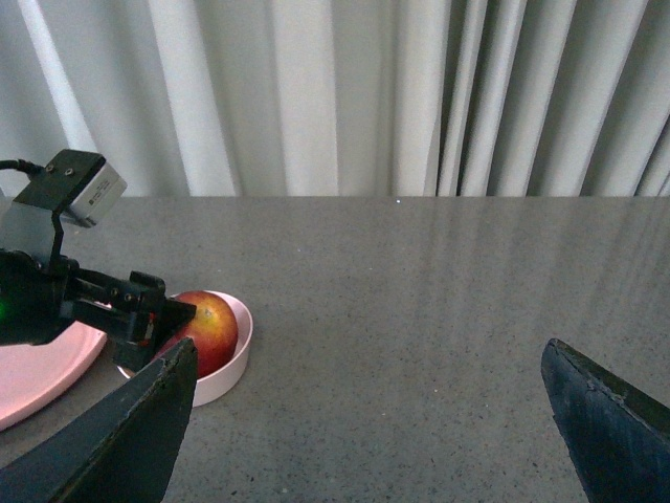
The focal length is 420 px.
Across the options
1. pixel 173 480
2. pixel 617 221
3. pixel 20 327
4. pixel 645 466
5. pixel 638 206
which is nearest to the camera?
pixel 645 466

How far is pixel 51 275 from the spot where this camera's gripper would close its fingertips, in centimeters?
24.6

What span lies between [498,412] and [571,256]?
311 mm

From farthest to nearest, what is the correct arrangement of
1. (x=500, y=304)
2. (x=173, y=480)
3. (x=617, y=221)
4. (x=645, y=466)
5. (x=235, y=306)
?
(x=617, y=221)
(x=500, y=304)
(x=235, y=306)
(x=173, y=480)
(x=645, y=466)

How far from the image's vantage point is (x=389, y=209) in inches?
27.73

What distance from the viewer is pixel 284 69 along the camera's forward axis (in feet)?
2.027

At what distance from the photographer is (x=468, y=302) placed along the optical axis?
1.597ft

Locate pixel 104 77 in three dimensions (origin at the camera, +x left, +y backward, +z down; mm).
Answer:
(354, -633, -275)

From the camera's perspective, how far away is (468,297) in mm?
494

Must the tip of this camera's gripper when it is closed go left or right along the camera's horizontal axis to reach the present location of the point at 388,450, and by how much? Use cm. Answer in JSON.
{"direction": "right", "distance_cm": 3.5}

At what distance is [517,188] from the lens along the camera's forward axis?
70.5 centimetres

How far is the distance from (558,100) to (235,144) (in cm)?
52.0

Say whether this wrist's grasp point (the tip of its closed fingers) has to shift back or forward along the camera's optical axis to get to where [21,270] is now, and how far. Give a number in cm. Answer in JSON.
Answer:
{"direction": "forward", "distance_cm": 14.5}

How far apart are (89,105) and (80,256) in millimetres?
248

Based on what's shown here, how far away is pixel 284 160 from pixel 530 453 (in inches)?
21.80

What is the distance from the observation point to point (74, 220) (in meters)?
0.272

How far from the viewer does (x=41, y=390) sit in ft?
1.224

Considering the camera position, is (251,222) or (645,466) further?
(251,222)

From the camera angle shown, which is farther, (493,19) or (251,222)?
(251,222)

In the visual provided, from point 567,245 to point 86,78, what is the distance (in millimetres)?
755

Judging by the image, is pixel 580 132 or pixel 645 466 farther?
pixel 580 132

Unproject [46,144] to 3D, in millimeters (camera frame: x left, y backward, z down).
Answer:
(500, -714, -195)

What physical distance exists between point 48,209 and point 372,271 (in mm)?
366

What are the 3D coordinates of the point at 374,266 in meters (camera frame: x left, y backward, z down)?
(-0.051, -0.550, 0.013)

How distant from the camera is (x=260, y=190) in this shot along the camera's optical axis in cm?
75.8

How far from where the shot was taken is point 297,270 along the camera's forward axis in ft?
1.784

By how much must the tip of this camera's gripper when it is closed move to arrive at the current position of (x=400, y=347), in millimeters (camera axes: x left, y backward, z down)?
(-58, -323, 70)
